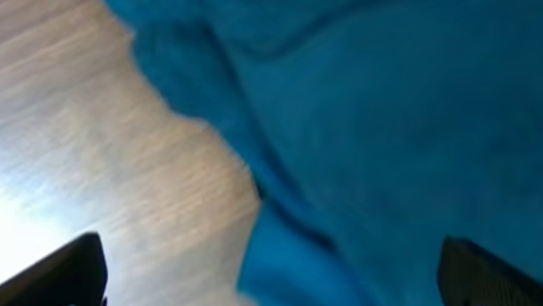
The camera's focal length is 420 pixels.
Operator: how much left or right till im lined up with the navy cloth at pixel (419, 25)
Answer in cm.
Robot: Right 5.4 cm
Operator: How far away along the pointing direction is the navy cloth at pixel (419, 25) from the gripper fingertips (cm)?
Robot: 9.1 cm
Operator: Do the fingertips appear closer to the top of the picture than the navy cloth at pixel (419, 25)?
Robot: No
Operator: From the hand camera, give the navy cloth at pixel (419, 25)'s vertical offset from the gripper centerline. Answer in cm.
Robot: Up 2.9 cm
